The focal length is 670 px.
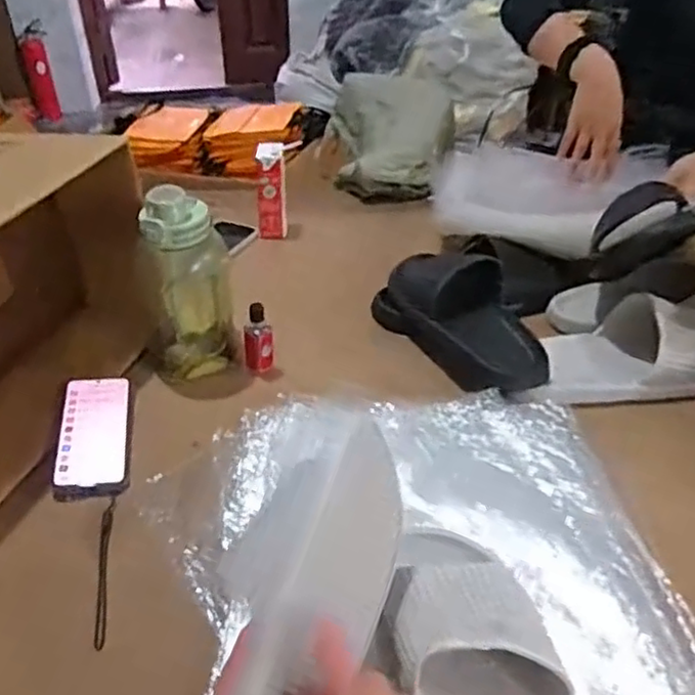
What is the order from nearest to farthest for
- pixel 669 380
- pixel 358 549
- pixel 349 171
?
pixel 358 549
pixel 669 380
pixel 349 171

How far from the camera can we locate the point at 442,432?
702 mm

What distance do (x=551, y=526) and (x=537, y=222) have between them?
63.8 cm

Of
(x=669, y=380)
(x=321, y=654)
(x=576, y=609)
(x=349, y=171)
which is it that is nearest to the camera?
(x=321, y=654)

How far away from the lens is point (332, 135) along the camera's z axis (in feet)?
5.587

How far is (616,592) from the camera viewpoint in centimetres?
55.9

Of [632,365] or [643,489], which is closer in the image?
[643,489]

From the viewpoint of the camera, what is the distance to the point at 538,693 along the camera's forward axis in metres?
0.491

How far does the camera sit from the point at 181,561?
0.591m

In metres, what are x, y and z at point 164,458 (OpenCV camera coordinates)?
(-0.200, 0.121, 0.692)

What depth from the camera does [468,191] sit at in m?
1.178

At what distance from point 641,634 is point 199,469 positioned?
41.2 cm

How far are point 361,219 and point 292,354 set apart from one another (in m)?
0.452

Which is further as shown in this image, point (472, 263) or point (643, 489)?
point (472, 263)

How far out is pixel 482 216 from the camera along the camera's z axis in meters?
1.136

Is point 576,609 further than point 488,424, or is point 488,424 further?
point 488,424

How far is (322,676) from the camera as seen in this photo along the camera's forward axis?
0.369 meters

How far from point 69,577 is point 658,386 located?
644mm

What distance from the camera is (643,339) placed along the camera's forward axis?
2.705ft

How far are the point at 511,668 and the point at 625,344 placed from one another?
452 millimetres

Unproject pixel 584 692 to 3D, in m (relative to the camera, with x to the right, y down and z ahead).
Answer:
(0.165, 0.250, 0.497)

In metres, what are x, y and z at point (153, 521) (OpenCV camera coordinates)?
(-0.195, 0.173, 0.628)

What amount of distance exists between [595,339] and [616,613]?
1.285ft
